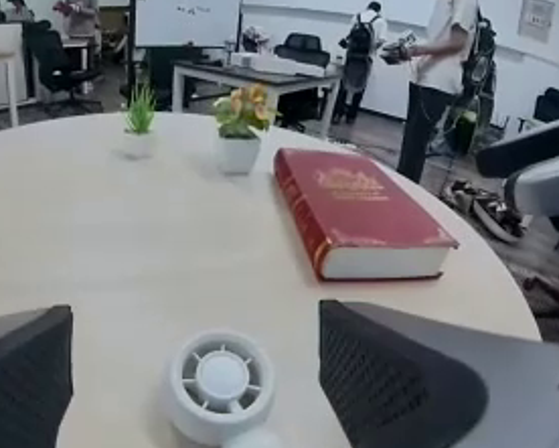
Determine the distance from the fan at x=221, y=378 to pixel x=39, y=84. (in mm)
3900 millimeters

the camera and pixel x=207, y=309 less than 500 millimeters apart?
Yes

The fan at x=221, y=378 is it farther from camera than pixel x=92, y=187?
No

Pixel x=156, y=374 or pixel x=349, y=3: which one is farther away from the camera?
Pixel x=349, y=3

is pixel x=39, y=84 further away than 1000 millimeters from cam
Yes

